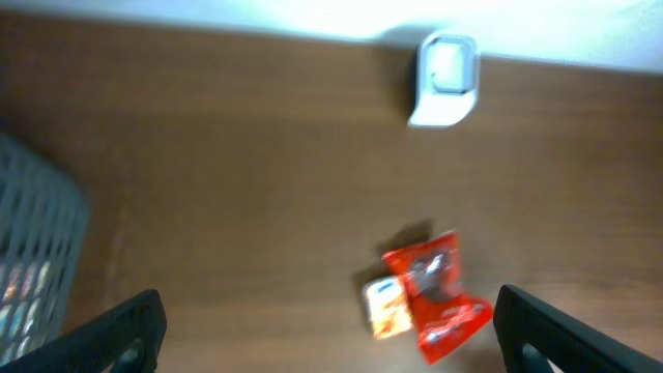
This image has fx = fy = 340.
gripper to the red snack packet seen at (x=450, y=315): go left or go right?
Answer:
I'd say right.
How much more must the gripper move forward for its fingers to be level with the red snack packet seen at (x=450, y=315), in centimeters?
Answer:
About 25.7 cm along the axis.
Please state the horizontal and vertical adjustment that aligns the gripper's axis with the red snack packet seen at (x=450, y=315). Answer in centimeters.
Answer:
Move 15.7 cm right and 27.9 cm down.
